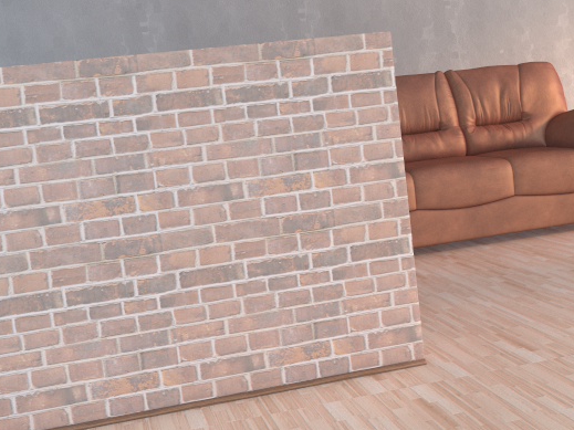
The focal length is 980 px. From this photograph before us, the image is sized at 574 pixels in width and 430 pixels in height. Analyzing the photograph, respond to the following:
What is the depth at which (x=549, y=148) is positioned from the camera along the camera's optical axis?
546cm

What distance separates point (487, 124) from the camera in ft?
19.3

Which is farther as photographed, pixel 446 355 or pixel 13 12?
pixel 13 12

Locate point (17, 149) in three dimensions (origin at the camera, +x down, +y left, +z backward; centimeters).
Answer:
(-18, 75, -281)

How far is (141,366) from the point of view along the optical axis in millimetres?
2930

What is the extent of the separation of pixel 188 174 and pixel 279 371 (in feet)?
2.18

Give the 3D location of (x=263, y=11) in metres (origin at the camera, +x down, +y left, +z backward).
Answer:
(-1.36, 0.15, -6.57)

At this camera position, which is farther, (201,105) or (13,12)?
(13,12)

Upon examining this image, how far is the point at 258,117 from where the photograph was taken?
115 inches

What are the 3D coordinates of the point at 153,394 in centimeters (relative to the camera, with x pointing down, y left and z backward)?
(53, 39, -295)

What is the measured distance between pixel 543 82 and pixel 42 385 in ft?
13.3

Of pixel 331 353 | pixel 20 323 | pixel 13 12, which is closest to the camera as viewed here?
pixel 20 323

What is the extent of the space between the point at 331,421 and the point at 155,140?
0.95 metres

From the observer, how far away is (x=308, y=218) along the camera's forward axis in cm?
299

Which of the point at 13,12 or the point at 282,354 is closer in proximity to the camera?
the point at 282,354

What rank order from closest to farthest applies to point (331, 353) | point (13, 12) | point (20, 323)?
point (20, 323), point (331, 353), point (13, 12)

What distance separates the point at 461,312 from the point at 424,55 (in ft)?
11.2

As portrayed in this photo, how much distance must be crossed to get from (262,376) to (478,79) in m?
3.42

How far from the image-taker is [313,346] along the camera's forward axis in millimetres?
3031

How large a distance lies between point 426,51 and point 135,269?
172 inches

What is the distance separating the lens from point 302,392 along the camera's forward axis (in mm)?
2980

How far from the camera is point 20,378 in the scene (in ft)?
9.40

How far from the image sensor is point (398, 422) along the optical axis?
260cm
